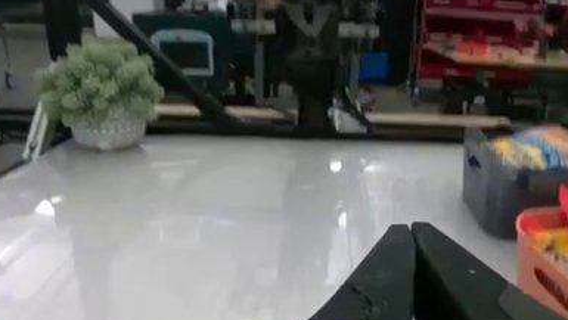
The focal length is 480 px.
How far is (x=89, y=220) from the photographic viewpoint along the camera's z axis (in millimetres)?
496

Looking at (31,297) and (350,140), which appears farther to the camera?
(350,140)

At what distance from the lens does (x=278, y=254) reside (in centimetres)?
43.3

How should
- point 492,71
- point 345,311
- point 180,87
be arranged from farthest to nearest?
point 492,71 > point 180,87 > point 345,311

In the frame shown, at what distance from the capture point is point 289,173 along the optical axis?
616 mm

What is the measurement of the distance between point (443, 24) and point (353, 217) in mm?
3834

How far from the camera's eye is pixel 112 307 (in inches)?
14.48

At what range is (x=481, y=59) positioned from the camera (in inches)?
111.33

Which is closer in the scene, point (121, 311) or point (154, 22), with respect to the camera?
point (121, 311)

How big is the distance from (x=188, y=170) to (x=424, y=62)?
3612mm

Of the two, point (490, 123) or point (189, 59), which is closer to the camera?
point (490, 123)

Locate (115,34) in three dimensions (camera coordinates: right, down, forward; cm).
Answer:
(-23.0, -17.5, 70.7)

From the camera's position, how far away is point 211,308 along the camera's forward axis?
1.190ft

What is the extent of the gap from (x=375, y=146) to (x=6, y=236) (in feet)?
1.53

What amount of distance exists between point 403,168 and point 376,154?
0.07 meters

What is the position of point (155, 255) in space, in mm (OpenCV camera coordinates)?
(-108, 83, 433)

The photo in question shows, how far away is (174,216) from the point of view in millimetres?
501

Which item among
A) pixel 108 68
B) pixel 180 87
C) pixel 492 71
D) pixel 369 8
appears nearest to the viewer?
pixel 369 8

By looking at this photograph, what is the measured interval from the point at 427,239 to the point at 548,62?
318.0 cm

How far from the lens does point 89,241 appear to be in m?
0.46

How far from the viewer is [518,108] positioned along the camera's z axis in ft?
9.14

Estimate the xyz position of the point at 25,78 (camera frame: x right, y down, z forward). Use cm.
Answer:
(-181.3, -57.9, 371.2)

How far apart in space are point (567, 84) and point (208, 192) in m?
3.40
